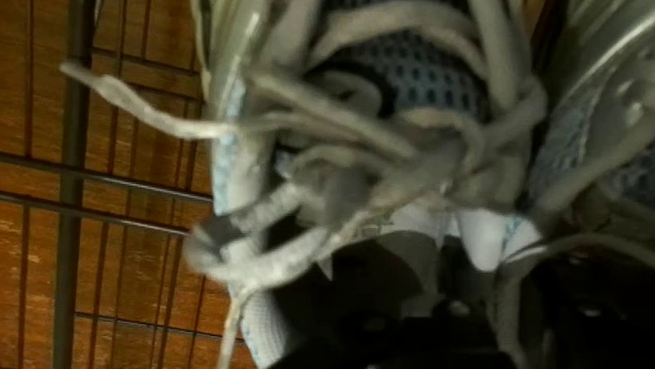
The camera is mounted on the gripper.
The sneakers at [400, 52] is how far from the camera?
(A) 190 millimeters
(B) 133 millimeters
B
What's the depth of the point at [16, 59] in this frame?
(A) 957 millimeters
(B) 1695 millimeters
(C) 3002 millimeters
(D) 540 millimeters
D
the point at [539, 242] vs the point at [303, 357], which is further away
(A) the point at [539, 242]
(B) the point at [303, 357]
A
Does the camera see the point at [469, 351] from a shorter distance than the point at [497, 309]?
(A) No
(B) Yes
B
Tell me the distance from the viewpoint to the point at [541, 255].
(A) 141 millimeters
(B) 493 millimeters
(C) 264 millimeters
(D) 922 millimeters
A
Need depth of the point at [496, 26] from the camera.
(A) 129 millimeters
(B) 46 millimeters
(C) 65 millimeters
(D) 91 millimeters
A
